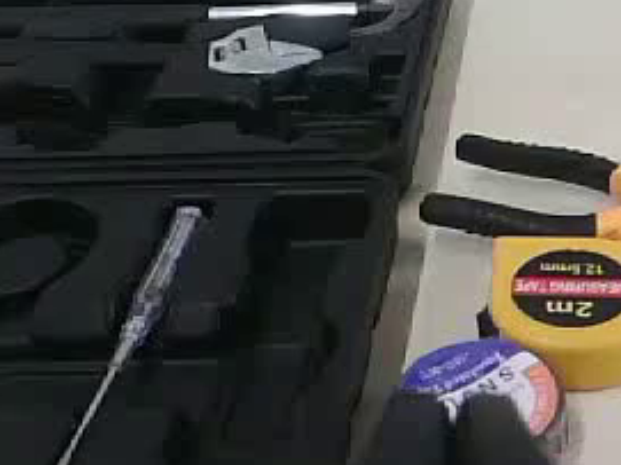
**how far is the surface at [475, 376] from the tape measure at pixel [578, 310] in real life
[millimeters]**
45 millimeters

